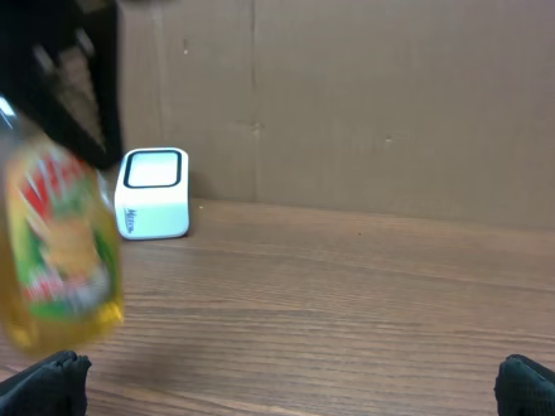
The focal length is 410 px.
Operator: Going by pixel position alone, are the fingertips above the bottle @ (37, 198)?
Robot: No.
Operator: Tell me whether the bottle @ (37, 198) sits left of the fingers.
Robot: Yes
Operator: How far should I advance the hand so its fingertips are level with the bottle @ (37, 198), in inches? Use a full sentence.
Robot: The axial distance from the jaws to the bottle @ (37, 198) is 3.7 in.
